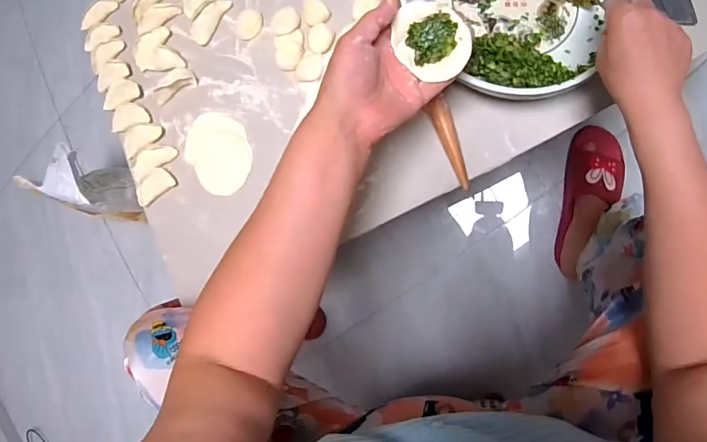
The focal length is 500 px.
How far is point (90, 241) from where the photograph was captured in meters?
1.044

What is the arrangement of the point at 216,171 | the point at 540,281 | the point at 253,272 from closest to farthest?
the point at 253,272, the point at 216,171, the point at 540,281

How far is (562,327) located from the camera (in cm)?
83.6

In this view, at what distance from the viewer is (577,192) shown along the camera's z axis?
2.479 ft

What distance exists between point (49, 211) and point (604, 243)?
119.2 cm

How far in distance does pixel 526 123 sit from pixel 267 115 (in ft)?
0.958

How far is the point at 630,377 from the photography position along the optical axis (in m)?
0.388

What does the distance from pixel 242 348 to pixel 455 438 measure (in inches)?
6.80

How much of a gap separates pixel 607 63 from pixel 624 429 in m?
0.327

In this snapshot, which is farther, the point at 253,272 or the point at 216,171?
the point at 216,171

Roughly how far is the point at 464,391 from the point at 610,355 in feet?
1.628

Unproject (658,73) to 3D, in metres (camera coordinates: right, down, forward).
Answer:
(0.232, -0.106, 0.309)

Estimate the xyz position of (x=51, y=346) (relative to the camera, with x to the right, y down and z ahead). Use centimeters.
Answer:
(-80.9, 35.5, 112.7)

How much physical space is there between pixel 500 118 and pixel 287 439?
0.421 m

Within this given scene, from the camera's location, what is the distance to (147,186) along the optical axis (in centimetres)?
59.5

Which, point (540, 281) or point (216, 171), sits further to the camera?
point (540, 281)

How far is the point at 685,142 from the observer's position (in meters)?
0.304

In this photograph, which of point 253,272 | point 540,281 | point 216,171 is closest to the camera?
point 253,272

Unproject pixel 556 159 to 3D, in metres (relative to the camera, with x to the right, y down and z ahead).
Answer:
(0.354, -0.103, 0.808)

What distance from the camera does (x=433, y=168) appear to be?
20.32 inches

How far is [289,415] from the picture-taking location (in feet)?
1.750

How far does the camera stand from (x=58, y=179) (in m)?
0.736
